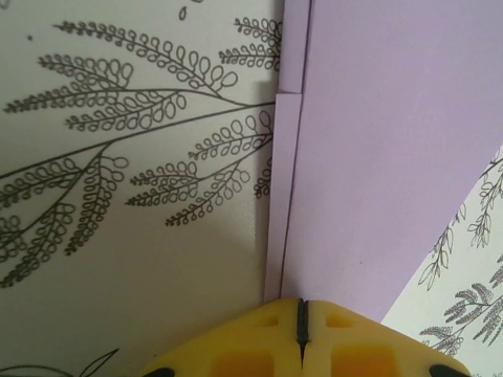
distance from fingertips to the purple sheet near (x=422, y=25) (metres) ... 0.077
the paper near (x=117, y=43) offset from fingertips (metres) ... left: 0.029 / up: 0.062 / back: 0.004
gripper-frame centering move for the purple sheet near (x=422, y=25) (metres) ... right: 0.030 / up: 0.061
